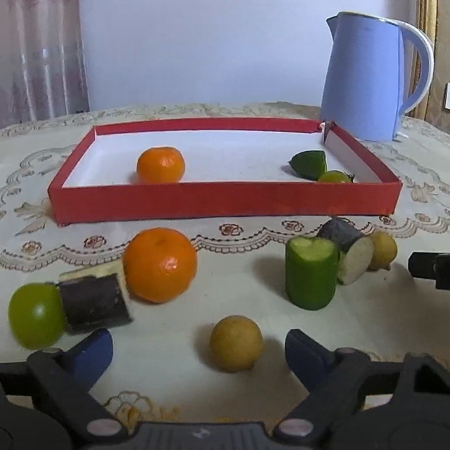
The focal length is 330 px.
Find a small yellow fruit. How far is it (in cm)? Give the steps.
Position in the image: (236, 344)
Edge pixels: (208, 344), (264, 344)
Apparent size = 264 - 208 = 56 px
True size: about 2.5 cm
Depth = focal length * true size / apparent size = 330 * 2.5 / 56 = 14.7 cm
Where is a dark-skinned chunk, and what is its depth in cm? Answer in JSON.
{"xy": [95, 302], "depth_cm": 15.2}
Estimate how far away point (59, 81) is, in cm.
106.9
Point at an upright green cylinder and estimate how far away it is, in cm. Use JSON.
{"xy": [311, 272], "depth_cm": 17.3}
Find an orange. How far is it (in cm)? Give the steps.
Position in the image: (161, 165)
Edge pixels: (136, 166), (184, 164)
Apparent size = sqrt((184 - 136)^2 + (166 - 164)^2) = 48 px
True size: about 4.3 cm
Depth = focal length * true size / apparent size = 330 * 4.3 / 48 = 29.6 cm
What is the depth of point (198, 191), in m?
0.241
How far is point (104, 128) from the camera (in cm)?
37.5
